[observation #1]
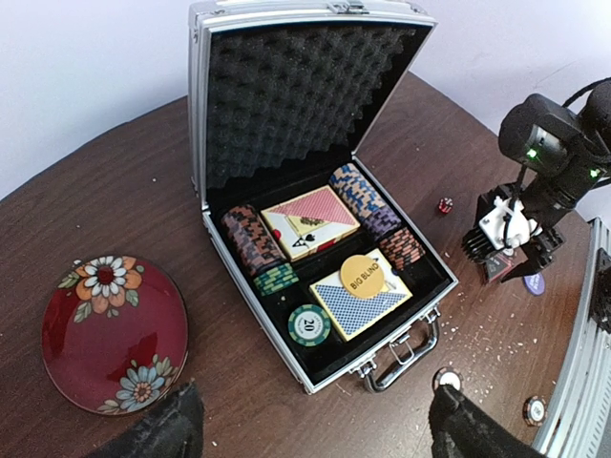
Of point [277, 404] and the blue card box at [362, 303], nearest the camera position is point [277, 404].
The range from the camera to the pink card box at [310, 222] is 13.5 in.
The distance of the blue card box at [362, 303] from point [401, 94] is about 18.3 in.
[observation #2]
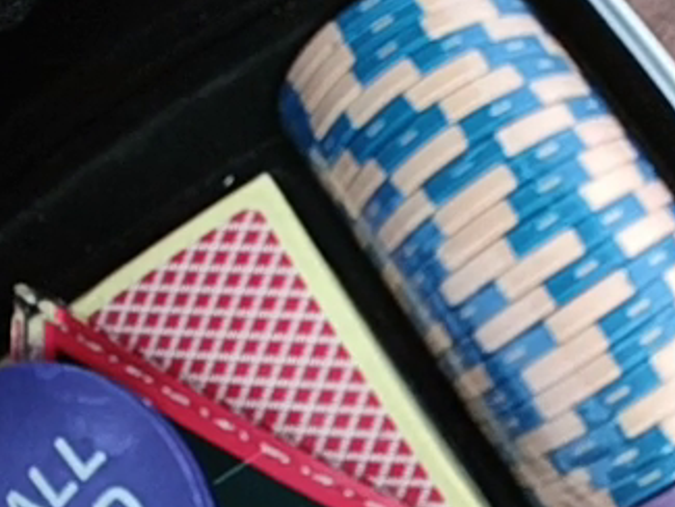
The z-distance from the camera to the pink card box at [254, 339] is 3.7 in.
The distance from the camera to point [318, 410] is 3.6 in.
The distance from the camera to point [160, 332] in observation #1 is 10.6 in.
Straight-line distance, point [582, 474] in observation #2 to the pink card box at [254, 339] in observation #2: 1.8 in.
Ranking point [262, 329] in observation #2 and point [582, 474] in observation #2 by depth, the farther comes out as point [262, 329] in observation #2.
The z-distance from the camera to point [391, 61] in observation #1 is 11.0 in.
